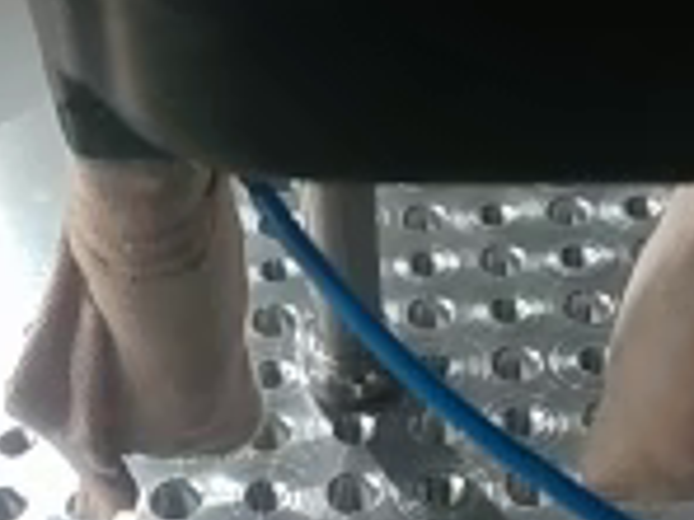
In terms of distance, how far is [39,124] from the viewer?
31.3 centimetres

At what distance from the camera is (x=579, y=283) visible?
26.2 cm

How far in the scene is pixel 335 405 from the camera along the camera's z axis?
24.1 centimetres

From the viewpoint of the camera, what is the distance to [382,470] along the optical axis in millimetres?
229

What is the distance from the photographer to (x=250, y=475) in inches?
9.05

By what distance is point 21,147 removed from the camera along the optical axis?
0.306 m

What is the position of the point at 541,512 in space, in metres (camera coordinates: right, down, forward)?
(0.030, 0.039, 0.220)

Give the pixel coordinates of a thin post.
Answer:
[354, 264]

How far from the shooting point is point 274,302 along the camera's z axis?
263mm

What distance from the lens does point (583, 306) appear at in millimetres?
258

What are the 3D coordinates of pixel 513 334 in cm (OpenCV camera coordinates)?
(3.0, 1.3, 25.2)
